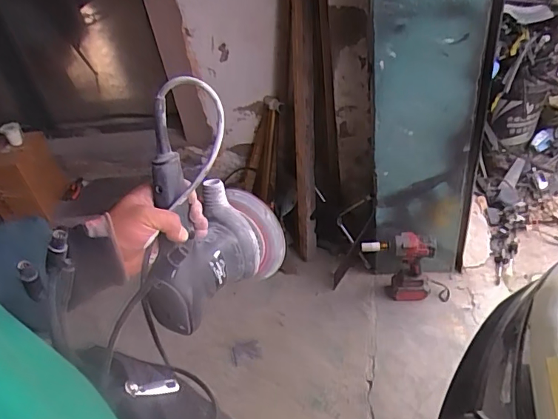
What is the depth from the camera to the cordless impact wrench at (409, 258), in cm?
159.7
